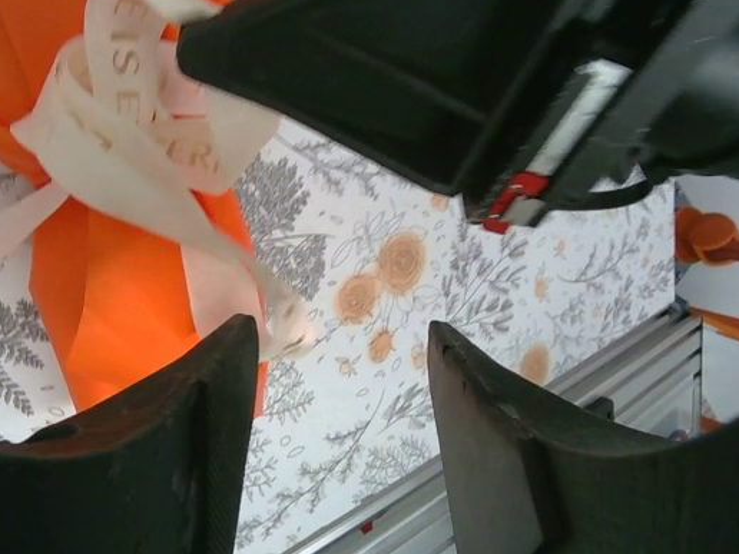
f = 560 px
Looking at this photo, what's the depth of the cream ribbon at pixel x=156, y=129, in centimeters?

16.0 cm

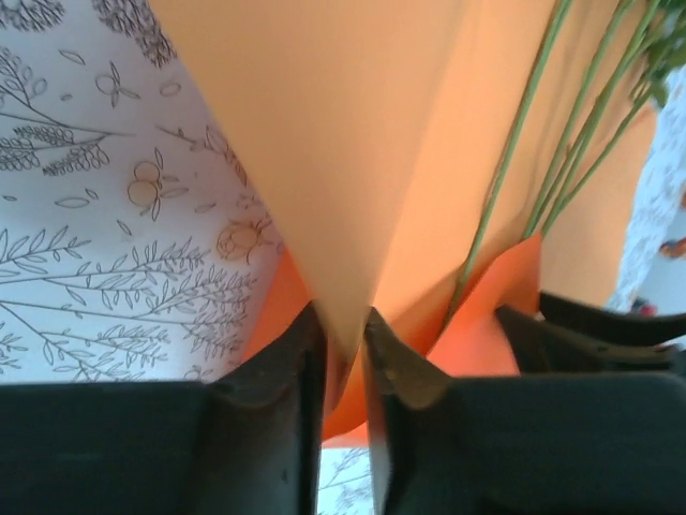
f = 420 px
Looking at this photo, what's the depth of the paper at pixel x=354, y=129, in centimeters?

19.9 cm

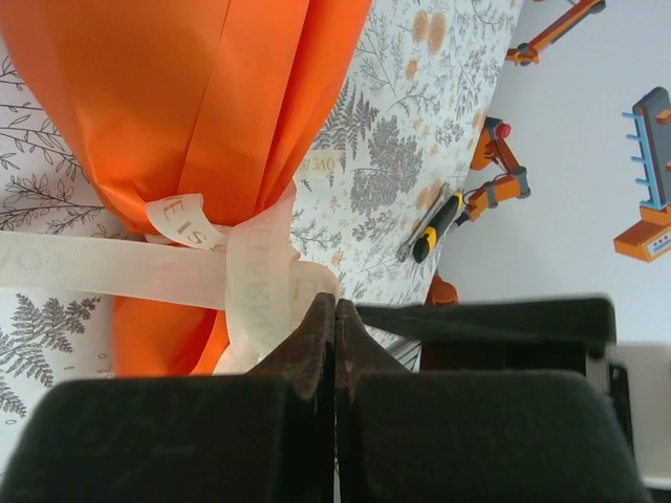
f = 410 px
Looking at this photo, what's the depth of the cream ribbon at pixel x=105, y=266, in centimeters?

17.6 cm

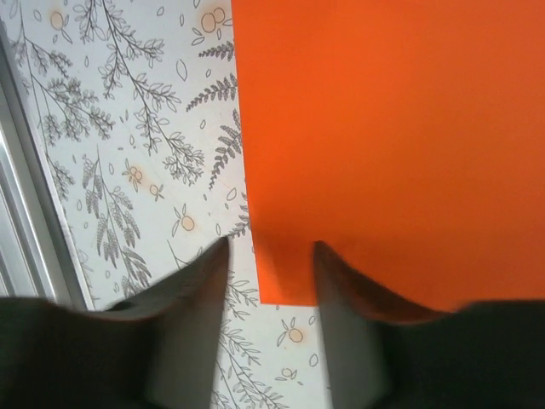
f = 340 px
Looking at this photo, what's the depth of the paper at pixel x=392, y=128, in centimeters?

14.7 cm

